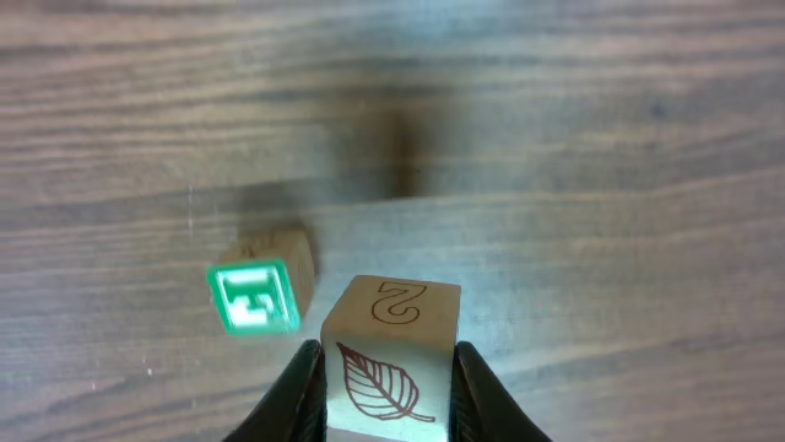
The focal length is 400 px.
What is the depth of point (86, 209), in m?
0.166
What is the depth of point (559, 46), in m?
0.137
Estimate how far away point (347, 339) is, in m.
0.090
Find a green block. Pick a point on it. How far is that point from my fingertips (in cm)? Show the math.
Where the fingertips would meet: at (388, 365), depth: about 9.5 cm
Green block: at (252, 290), depth: about 14.0 cm
Forward = object depth - fingertip depth = 14.0 - 9.5 = 4.5 cm
Right of the fingertips: about -4.8 cm
Down from the fingertips: about -1.0 cm
Total distance = sqrt(forward^2 + right^2 + down^2) = sqrt(4.5^2 + (-4.8)^2 + (-1.0)^2) = 6.7 cm
